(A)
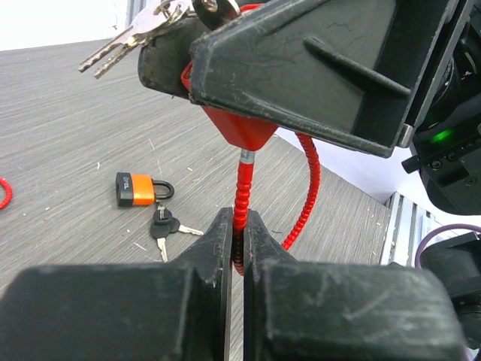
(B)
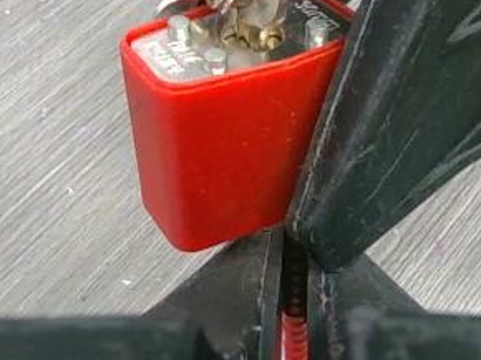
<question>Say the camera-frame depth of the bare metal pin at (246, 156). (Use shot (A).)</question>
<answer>10.0 cm</answer>
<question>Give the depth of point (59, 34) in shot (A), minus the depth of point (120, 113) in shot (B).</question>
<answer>24.2 cm</answer>
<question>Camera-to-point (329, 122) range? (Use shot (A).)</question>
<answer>9.9 cm</answer>
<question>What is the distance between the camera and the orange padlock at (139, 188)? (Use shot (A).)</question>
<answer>36.4 cm</answer>
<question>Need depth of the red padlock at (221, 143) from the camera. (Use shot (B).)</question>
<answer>9.0 cm</answer>
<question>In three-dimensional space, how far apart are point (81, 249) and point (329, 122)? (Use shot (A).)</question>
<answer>30.2 cm</answer>
